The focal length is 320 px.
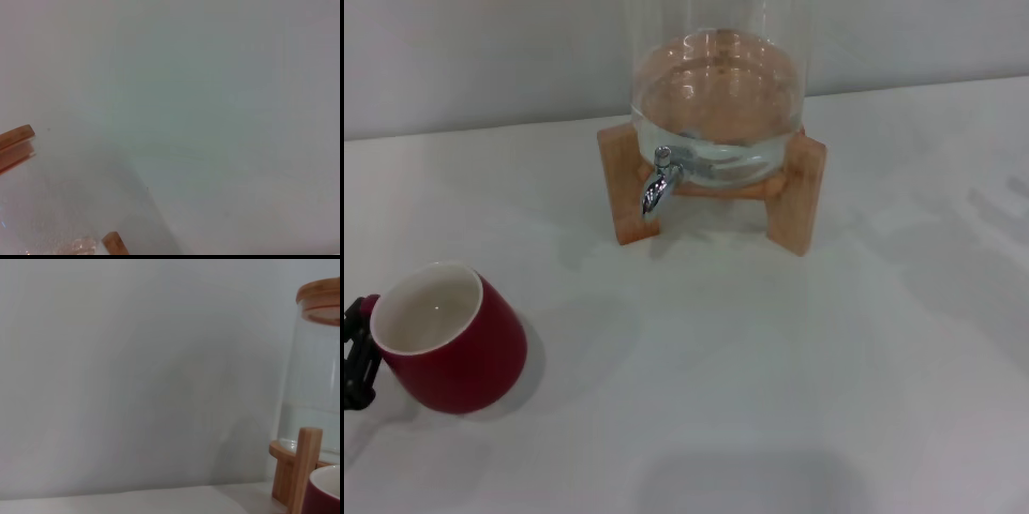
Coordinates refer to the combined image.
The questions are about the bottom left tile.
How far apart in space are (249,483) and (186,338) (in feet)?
0.943

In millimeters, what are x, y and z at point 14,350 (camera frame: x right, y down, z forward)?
(-188, -45, 403)

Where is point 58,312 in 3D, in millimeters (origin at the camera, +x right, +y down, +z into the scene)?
(-139, -97, 419)

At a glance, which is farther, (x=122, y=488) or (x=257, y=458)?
(x=257, y=458)

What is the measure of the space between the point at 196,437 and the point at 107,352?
0.203m

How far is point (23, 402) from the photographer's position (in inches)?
16.32

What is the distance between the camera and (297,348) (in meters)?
0.447

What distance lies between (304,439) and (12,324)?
1.209 feet

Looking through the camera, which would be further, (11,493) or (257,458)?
(257,458)

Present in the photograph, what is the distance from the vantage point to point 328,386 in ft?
1.353

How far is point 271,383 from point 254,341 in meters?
0.087

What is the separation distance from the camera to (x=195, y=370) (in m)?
0.516

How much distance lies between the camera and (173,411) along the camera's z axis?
0.508 meters

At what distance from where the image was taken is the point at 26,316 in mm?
405

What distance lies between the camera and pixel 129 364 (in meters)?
0.468

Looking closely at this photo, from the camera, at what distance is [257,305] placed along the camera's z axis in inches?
21.70

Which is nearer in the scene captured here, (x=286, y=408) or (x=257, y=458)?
(x=286, y=408)
